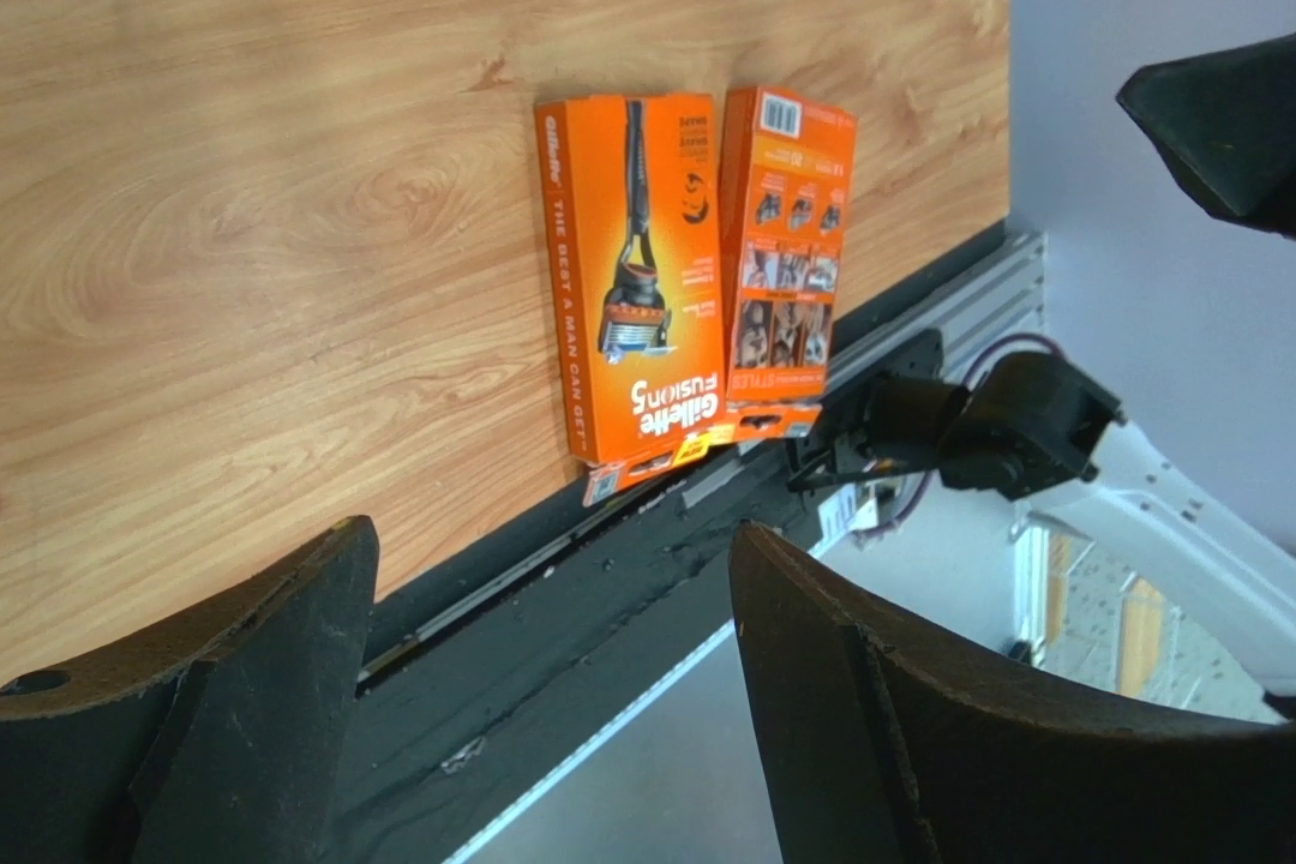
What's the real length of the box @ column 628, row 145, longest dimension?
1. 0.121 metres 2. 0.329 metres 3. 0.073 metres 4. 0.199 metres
4
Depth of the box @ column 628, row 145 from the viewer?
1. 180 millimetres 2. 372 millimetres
2
